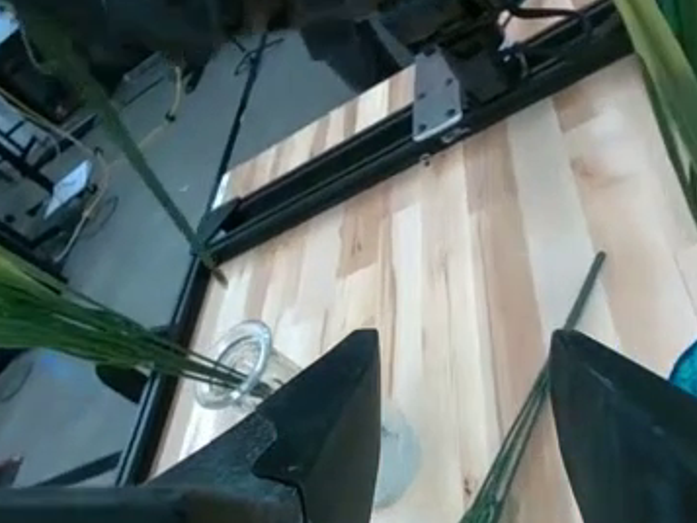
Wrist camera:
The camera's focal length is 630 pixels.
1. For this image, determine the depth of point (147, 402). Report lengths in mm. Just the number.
599
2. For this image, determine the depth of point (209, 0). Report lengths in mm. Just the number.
257
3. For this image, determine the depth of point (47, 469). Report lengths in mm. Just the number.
2491
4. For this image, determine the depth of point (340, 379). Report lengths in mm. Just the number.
85
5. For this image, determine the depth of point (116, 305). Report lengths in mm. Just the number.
3033
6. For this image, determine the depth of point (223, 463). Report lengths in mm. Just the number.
64
